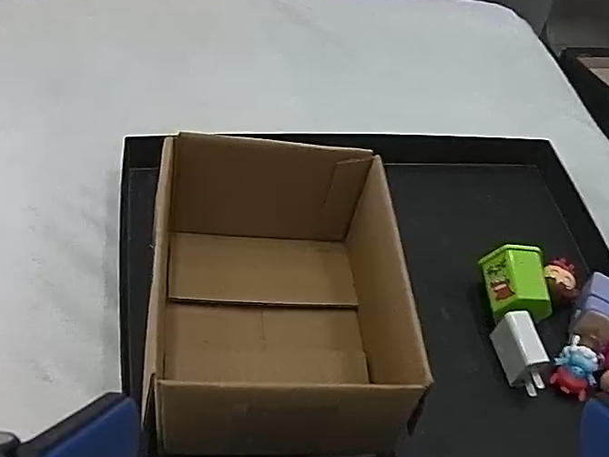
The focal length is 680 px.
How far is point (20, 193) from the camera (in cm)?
52.1
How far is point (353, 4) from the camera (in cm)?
84.0
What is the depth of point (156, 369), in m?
0.345
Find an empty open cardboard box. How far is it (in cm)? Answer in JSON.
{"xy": [280, 304], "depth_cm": 48.2}
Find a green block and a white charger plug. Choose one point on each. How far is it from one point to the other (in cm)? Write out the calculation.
Green block: at (514, 279), depth ≈ 50.7 cm
White charger plug: at (522, 350), depth ≈ 48.0 cm
Gap in the image plane ≈ 5.0 cm
Depth gap = 50.7 - 48.0 = 2.7 cm
Total distance = sqrt(gap in the image plane^2 + depth gap^2) = sqrt(5.0^2 + 2.7^2) = 5.7 cm
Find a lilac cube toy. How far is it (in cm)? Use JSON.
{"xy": [601, 306], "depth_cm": 51.7}
